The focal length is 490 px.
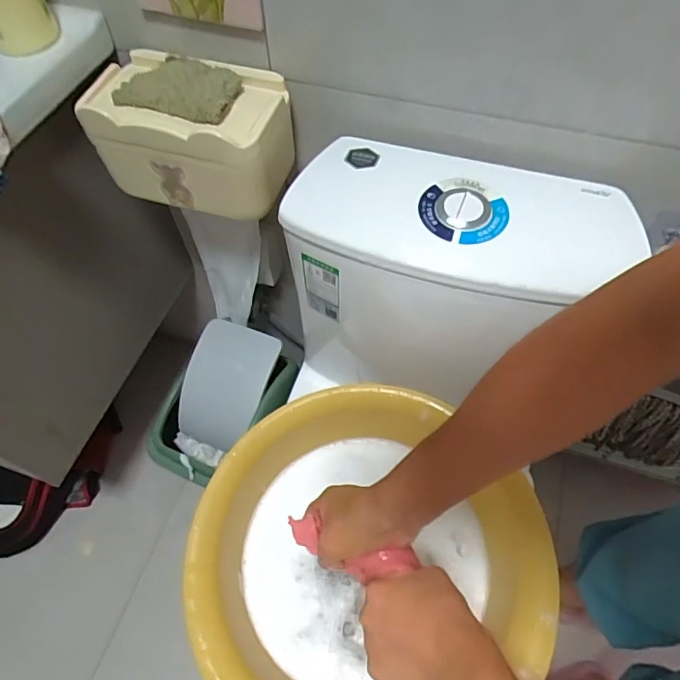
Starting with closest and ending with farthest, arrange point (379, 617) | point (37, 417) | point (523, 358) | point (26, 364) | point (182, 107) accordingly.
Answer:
1. point (523, 358)
2. point (379, 617)
3. point (182, 107)
4. point (37, 417)
5. point (26, 364)

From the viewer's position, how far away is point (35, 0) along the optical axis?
1.674 feet

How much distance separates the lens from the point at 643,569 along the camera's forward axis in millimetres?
576

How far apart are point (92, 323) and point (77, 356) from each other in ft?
0.214

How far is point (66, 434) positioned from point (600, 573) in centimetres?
79.8

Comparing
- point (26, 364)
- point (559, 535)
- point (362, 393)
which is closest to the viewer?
point (362, 393)

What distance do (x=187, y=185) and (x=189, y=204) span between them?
3.3 cm

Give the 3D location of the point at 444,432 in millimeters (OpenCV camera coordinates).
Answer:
(74, 66, 347)

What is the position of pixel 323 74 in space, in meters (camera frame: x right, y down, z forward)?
(-0.018, -0.296, 0.546)

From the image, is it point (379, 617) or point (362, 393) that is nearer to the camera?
point (379, 617)

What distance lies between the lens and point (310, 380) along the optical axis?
78.5 cm

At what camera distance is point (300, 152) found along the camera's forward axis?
1.993 feet

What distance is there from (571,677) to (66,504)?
104.3 centimetres

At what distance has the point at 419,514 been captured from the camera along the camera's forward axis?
366 mm

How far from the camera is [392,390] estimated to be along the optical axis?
59.7 cm

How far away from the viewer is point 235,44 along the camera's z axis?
54.1 cm

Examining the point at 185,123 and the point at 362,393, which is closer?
the point at 185,123

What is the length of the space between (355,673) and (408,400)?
0.977 ft

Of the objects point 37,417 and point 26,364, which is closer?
point 37,417

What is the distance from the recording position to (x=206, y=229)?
727mm

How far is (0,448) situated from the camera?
0.701 metres

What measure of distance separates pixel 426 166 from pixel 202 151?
0.244 meters

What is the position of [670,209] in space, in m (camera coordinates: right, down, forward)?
(0.377, -0.149, 0.559)
